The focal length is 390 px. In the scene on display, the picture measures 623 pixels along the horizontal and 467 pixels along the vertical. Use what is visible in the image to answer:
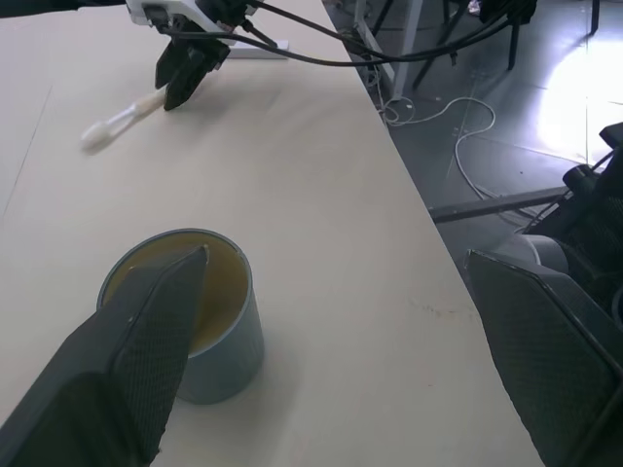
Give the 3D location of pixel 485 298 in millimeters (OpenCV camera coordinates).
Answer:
(43, 16, 94)

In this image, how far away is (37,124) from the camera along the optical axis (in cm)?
46.7

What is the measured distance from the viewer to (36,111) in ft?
1.578

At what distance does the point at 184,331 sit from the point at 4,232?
401mm

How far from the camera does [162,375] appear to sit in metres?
0.071

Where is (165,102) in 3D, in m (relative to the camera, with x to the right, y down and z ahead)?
(-0.168, -0.153, 0.441)

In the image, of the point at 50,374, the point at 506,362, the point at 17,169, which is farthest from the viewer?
the point at 17,169

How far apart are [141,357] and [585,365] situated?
0.239 feet

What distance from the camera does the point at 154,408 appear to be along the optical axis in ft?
0.224

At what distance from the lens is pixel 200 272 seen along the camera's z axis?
9.6cm

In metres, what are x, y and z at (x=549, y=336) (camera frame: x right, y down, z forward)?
(0.043, 0.018, 0.069)

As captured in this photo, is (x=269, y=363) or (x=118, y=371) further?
(x=269, y=363)

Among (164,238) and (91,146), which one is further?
(91,146)

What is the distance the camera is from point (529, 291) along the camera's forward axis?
0.250ft

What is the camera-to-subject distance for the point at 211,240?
215 millimetres

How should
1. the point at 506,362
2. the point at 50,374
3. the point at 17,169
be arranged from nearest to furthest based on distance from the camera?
1. the point at 50,374
2. the point at 506,362
3. the point at 17,169

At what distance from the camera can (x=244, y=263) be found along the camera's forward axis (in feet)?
0.665

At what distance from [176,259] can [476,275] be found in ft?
0.241

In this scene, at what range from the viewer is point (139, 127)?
0.461 meters

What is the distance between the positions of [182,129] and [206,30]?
118 mm

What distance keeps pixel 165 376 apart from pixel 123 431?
0.043ft

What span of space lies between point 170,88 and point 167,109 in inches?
1.17

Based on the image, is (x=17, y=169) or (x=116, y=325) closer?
(x=116, y=325)
